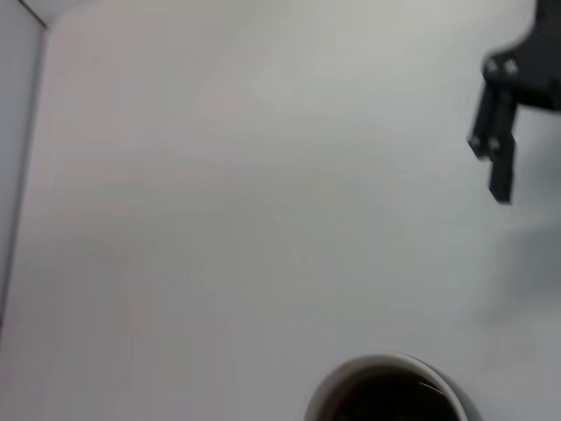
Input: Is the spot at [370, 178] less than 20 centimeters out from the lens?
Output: Nope
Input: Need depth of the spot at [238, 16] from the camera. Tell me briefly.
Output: Somewhere near 57.4 centimeters.
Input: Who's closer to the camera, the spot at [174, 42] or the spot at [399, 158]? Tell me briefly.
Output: The spot at [399, 158] is nearer the lens.
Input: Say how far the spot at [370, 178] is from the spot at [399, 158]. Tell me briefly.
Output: About 2.7 centimeters.
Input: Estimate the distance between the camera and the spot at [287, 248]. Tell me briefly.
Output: Around 41.5 centimeters.
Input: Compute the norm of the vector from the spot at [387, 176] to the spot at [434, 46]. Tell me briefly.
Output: It comes to 12.9 centimeters.
